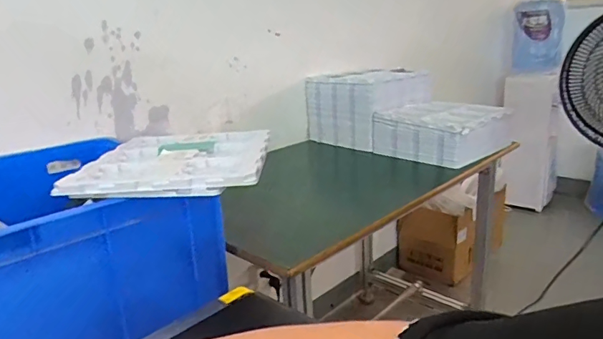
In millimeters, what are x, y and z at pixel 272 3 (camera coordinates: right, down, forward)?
(-84, -481, 1317)

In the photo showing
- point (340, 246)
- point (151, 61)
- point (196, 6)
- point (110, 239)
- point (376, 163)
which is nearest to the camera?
point (110, 239)

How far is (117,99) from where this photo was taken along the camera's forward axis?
1.095 metres

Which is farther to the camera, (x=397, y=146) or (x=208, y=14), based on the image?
(x=208, y=14)

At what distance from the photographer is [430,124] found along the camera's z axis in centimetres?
120.6

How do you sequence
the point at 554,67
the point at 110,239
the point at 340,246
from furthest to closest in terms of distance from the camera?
the point at 554,67
the point at 340,246
the point at 110,239

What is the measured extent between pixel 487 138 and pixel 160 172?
34.34 inches

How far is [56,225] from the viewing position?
0.581 metres

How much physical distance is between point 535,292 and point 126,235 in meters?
2.076

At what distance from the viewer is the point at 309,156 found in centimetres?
152.5

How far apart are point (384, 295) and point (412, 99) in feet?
2.772

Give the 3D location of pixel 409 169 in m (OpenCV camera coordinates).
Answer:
(0.312, -0.001, 1.318)

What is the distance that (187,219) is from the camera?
70.7 centimetres

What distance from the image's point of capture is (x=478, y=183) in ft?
5.694

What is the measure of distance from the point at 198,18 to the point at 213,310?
1267mm

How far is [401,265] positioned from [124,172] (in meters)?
1.631

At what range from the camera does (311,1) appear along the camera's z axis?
3.867 feet

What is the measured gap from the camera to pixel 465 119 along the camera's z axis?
1206mm

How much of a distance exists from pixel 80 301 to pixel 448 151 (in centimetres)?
89.4

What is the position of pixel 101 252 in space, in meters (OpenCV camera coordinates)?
(-0.278, 0.115, 0.633)

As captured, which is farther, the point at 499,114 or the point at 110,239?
the point at 499,114

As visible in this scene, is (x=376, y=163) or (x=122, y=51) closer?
(x=122, y=51)

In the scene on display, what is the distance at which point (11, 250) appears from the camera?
0.550m
